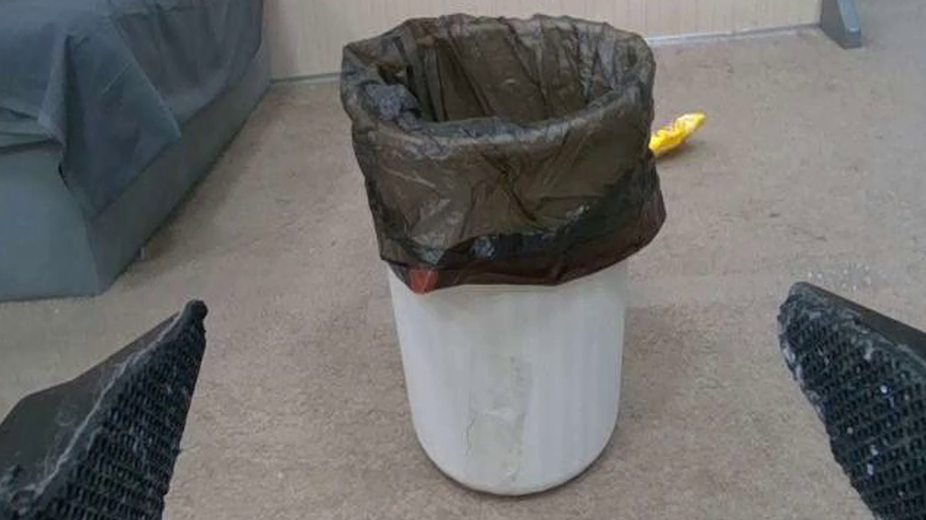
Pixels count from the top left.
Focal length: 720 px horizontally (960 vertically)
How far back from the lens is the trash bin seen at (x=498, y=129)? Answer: Around 0.472 meters
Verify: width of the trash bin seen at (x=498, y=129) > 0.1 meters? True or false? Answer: True
